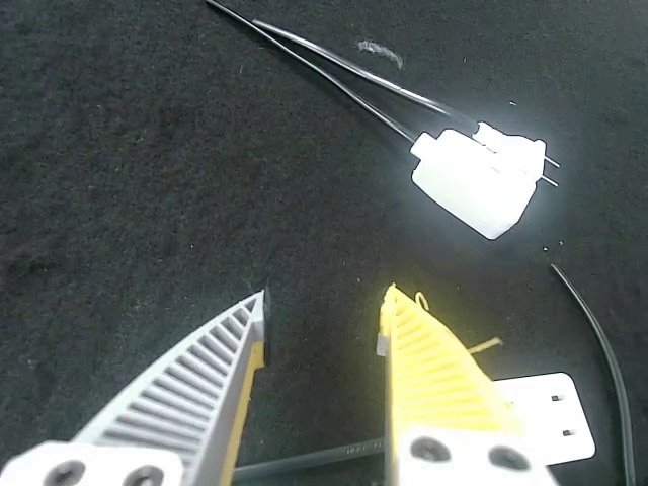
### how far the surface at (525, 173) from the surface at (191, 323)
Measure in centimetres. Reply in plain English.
The estimated distance from the surface at (191, 323) to the surface at (525, 173) is 15.4 cm.

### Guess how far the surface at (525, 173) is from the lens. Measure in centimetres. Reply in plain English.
The surface at (525, 173) has a depth from the camera of 20.4 cm.

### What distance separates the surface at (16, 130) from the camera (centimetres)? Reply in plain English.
From the viewpoint of this photo, the surface at (16, 130) is 18.3 cm away.

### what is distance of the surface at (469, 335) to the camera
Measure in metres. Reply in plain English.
The surface at (469, 335) sits 0.188 m from the camera.

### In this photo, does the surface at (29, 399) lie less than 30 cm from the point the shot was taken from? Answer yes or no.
yes

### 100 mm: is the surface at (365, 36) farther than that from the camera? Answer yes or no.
yes

